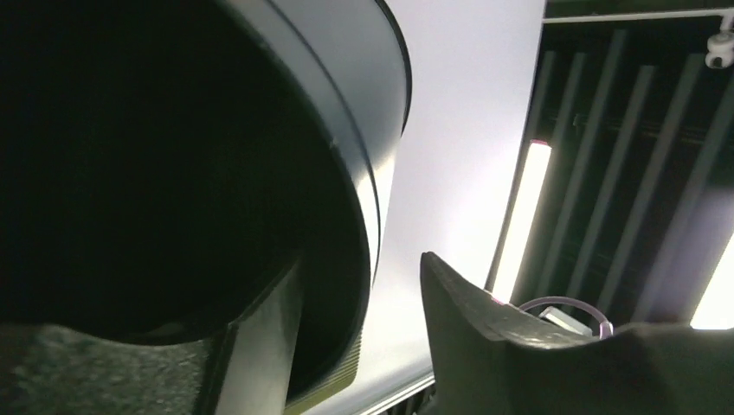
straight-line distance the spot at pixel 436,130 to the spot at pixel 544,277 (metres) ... 2.30
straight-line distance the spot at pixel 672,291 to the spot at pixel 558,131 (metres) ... 1.16
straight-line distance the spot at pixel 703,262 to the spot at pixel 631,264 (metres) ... 0.33
